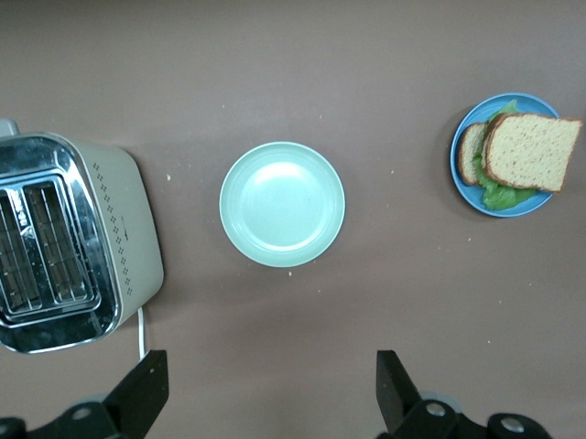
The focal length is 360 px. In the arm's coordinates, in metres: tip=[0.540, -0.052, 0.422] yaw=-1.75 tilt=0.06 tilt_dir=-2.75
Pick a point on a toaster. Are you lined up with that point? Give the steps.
Toaster: at (82, 265)
Where the gripper would land: (282, 226)
Error right in the image ≈ -0.227 m
Error up in the image ≈ -0.016 m
Image right, in the arm's axes = (cos(yaw), sin(yaw)) = (cos(-1.75), sin(-1.75)) = (-0.178, -0.984)
Image up, in the arm's axes = (-sin(yaw), cos(yaw)) = (0.984, -0.178)
Move = error right × image right + error up × image up = -0.227 × (-0.178, -0.984) + (-0.016) × (0.984, -0.178) = (0.025, 0.226) m
Goal = tip + move = (0.540, -0.052) + (0.025, 0.226) = (0.565, 0.174) m
Length of the move = √(0.025² + 0.226²) = 0.227 m
Lined up (within 0.02 m)? 0.227 ≥ 0.02, so no
